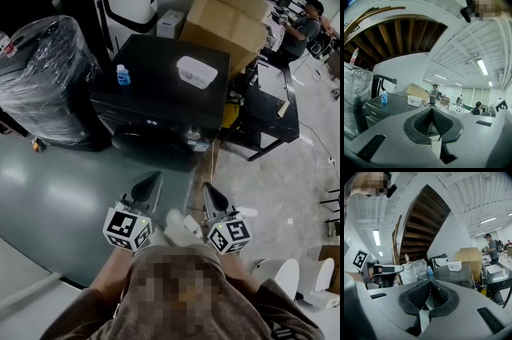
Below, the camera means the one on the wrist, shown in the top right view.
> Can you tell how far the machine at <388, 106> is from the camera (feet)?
I'd say 1 ft.
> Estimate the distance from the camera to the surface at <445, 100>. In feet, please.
Somewhere near 14 ft.
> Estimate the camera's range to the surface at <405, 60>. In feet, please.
Approximately 5 ft.
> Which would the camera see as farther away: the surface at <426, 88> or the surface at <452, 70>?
Probably the surface at <426, 88>.
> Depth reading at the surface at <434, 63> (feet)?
It's roughly 9 ft from the lens.
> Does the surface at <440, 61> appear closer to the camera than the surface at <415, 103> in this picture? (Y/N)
N
